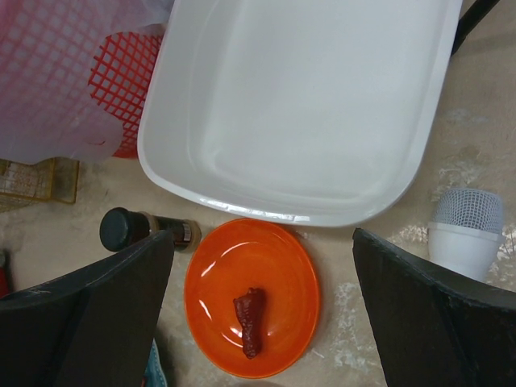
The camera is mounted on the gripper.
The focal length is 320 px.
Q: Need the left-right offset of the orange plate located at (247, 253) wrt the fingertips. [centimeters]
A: 1.6 centimeters left
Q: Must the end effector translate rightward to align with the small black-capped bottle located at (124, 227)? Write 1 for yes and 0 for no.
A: 0
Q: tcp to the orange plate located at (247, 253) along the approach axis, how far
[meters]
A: 0.085 meters
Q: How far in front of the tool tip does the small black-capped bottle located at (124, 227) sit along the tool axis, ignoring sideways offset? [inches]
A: 3.0 inches
